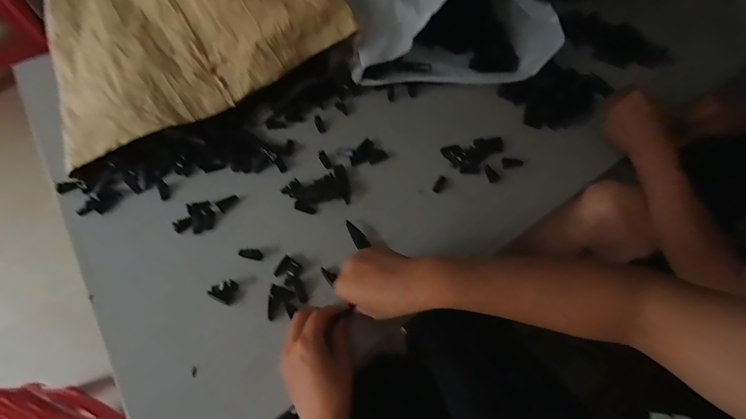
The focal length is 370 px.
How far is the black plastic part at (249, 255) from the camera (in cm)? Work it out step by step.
Opposite edges: (238, 251), (264, 256)
Real size ≈ 3.4 cm
Size in the image = √((264 - 238)² + (256 - 251)²) = 26 px
Distance = focal length · real size / size in the image = 370 · 3.4 / 26 = 48.4 cm
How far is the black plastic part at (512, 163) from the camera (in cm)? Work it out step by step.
Opposite edges: (501, 165), (523, 161)
Real size ≈ 3.4 cm
Size in the image = √((523 - 501)² + (165 - 161)²) = 22 px
Distance = focal length · real size / size in the image = 370 · 3.4 / 22 = 57.2 cm
